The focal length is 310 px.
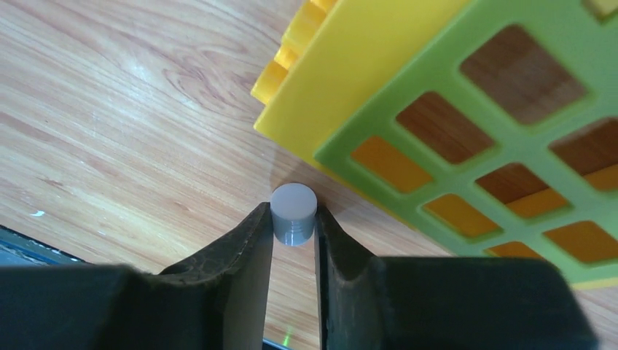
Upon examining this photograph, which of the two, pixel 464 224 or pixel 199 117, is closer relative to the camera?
pixel 464 224

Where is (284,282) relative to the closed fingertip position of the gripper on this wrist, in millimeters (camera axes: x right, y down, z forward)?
(-10, 65, 87)

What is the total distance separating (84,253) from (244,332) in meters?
0.35

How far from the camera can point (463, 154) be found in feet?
0.33

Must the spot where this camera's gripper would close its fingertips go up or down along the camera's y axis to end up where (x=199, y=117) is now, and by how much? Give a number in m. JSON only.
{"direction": "up", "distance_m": 0.040}

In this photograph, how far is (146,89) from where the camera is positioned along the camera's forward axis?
0.400 feet

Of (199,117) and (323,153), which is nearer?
(323,153)

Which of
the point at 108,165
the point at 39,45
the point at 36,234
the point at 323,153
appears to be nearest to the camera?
the point at 323,153

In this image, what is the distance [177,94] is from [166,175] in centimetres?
6.3

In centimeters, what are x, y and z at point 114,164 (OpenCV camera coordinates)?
(-10.8, -0.5, 17.5)

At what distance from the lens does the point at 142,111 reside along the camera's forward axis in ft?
0.44

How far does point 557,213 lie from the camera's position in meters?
0.06

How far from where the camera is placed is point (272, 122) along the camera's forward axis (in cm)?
7.0

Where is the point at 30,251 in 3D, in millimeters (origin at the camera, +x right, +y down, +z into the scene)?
(-382, 109, 429)

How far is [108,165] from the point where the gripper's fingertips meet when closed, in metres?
0.11

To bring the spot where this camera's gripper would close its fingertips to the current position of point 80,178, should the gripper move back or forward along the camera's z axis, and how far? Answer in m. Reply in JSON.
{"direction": "forward", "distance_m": 0.053}

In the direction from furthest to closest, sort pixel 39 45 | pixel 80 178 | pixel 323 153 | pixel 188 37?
pixel 80 178 > pixel 39 45 > pixel 188 37 > pixel 323 153

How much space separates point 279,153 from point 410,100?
7.9 cm

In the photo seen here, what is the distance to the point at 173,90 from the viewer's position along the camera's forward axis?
0.12 meters

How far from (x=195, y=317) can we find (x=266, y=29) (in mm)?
75

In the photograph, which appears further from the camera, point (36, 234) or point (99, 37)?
point (36, 234)

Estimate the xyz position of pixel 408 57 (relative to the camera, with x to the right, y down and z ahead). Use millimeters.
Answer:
(17, -19, 50)

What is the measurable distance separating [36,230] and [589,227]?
0.45 m

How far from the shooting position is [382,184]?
7.3 centimetres

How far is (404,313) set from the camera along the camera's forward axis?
0.102 feet

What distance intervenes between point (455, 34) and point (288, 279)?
21.2 cm

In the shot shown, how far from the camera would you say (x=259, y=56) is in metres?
0.10
